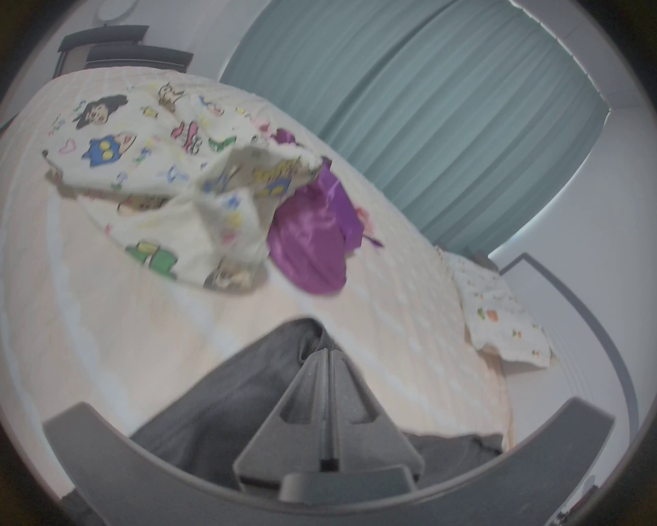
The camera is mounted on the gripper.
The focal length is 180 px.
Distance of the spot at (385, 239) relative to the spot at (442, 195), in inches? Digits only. 41.1
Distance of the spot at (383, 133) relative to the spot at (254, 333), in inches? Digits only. 57.1
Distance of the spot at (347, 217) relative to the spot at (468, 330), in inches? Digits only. 20.2
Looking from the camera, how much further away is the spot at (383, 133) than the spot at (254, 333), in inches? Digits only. 37.7
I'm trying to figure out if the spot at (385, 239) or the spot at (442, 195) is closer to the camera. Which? spot at (385, 239)
